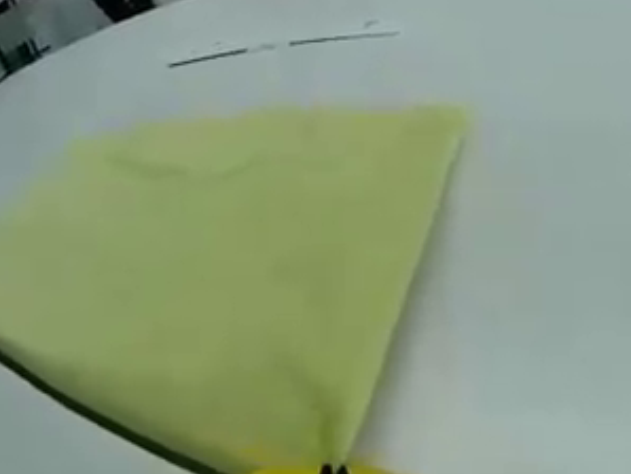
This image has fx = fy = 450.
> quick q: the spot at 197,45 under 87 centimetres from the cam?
yes
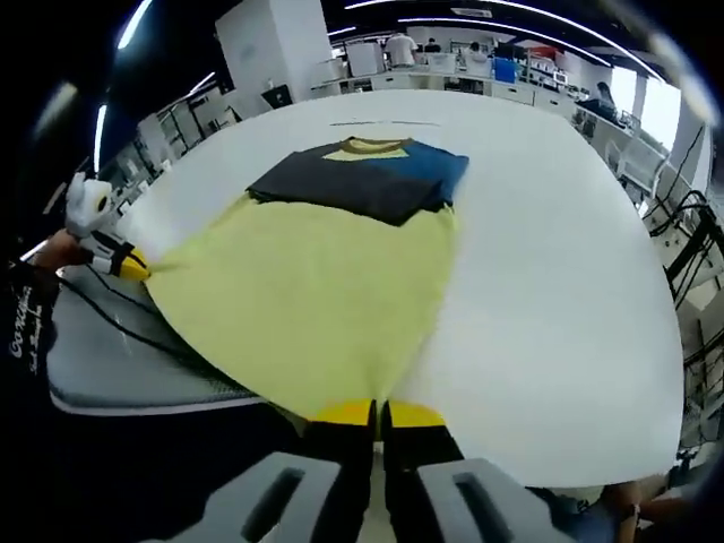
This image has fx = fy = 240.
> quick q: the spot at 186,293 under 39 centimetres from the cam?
yes
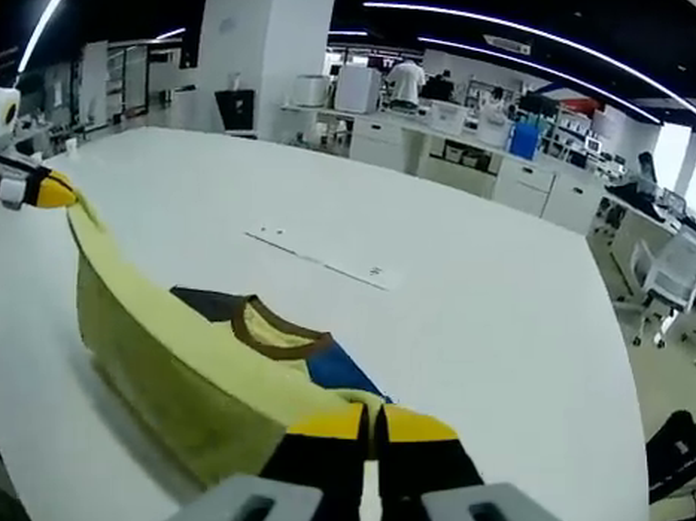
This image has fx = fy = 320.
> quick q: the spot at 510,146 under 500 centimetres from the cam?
yes
